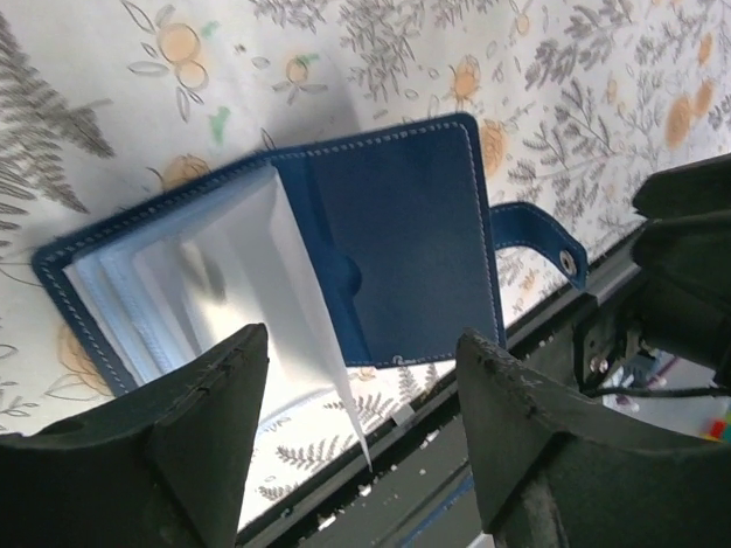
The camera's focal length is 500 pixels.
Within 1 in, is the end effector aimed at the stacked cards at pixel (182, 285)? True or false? false
